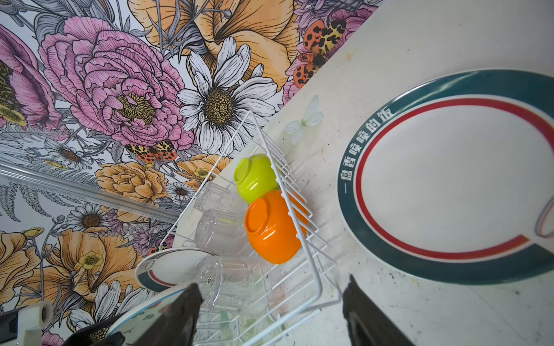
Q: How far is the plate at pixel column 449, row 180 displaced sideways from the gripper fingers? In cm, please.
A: 18.0 centimeters to the right.
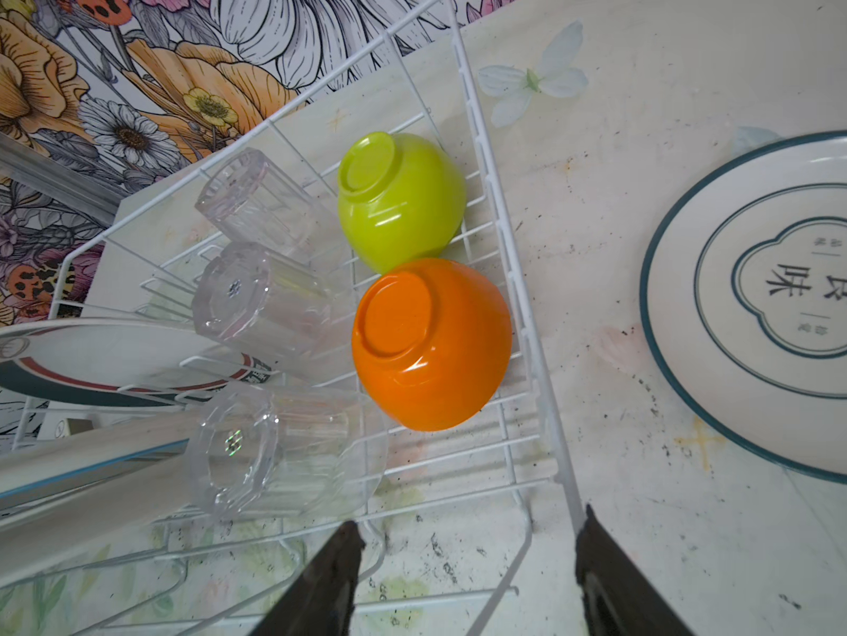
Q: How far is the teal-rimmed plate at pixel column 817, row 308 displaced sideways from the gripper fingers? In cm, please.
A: 19.2 centimeters to the right.
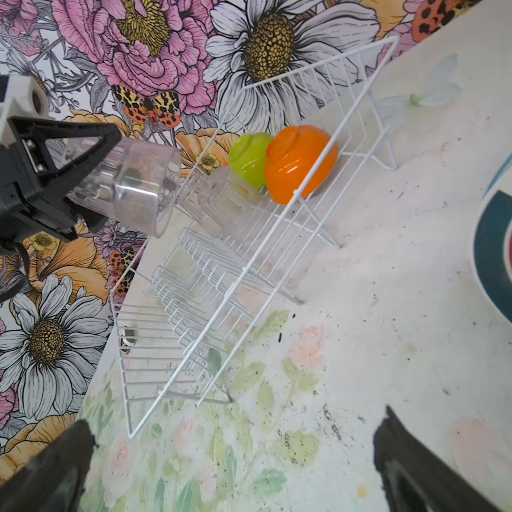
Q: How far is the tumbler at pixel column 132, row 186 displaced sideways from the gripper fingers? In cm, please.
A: 8.4 centimeters to the left.
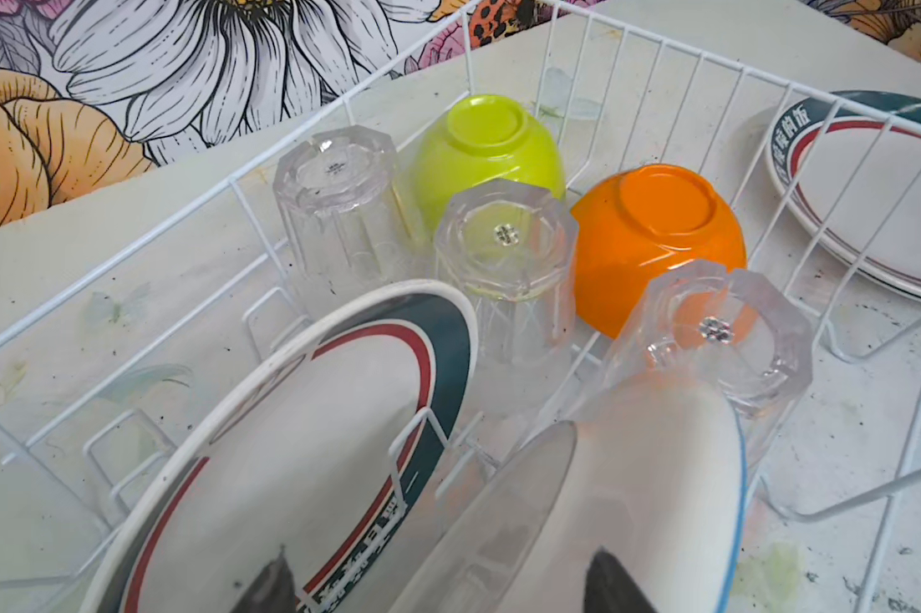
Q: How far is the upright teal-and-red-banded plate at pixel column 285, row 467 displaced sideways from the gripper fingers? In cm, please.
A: 4.8 centimeters to the left.
